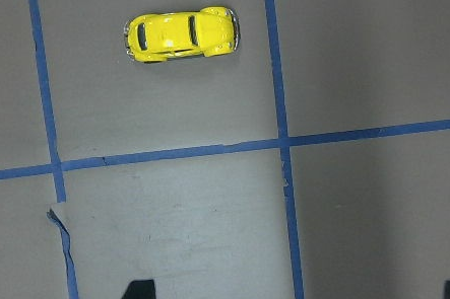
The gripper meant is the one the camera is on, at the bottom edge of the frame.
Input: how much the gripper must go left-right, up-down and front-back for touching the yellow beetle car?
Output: left: 111 mm / up: 109 mm / forward: 310 mm
